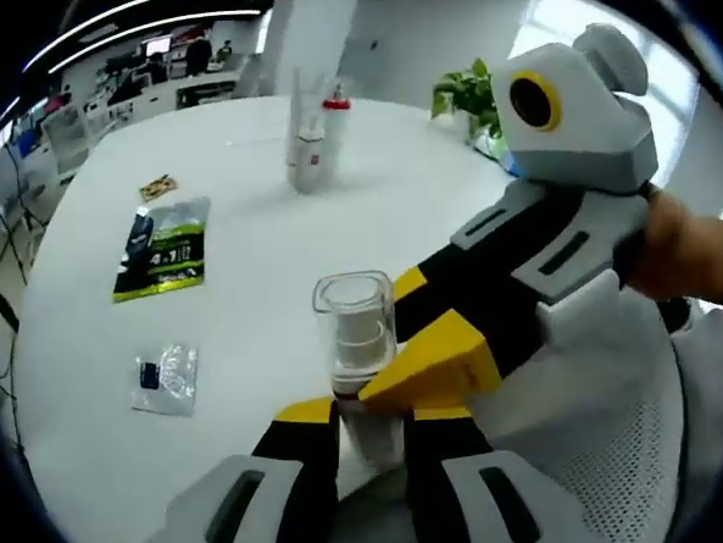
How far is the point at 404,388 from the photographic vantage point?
0.076 meters

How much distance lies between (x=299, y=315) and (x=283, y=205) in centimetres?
17.0

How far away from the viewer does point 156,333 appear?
0.170m

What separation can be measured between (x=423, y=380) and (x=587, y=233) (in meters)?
0.076

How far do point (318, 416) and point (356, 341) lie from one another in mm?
33

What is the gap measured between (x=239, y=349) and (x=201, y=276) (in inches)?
3.56

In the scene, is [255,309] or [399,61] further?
[399,61]

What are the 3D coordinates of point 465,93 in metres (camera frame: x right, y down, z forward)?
(0.387, -0.688, 0.763)

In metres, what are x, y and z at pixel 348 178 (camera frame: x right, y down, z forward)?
(-0.023, -0.154, 0.413)

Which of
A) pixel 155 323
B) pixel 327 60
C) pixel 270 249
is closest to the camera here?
pixel 155 323

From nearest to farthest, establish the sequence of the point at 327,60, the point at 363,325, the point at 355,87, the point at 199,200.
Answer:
the point at 363,325 < the point at 199,200 < the point at 327,60 < the point at 355,87

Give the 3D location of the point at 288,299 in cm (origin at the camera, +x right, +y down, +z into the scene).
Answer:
(-6.7, 2.5, 22.9)

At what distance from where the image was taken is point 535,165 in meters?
0.097

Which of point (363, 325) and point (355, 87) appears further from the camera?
point (355, 87)

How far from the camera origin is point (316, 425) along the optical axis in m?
0.079

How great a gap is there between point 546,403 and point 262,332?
29.1cm

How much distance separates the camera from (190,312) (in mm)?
194

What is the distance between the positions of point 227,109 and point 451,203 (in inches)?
31.07

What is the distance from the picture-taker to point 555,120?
0.217 ft

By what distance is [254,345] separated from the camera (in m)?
0.190

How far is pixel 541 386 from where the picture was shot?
0.689ft

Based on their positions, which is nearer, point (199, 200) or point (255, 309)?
point (255, 309)

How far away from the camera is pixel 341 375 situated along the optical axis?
0.091 metres
